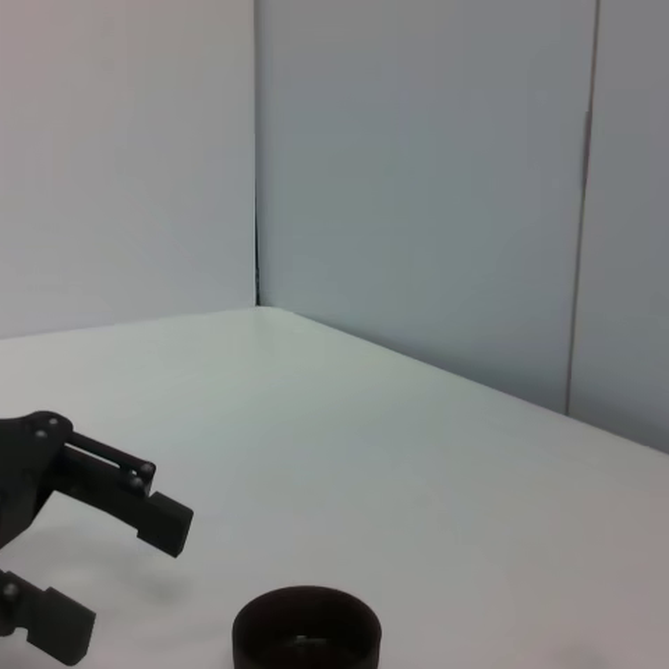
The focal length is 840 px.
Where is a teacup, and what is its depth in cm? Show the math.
Location: (307, 636)
Endpoints: (233, 627), (381, 627)
Size in pixels = 381 - 233 = 148 px
Real size ≈ 5.2 cm
Distance from the camera = focal length · real size / size in pixels = 840 · 5.2 / 148 = 29.5 cm
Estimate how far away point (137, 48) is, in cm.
75.2
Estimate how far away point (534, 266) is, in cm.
60.2
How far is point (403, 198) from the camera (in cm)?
69.4
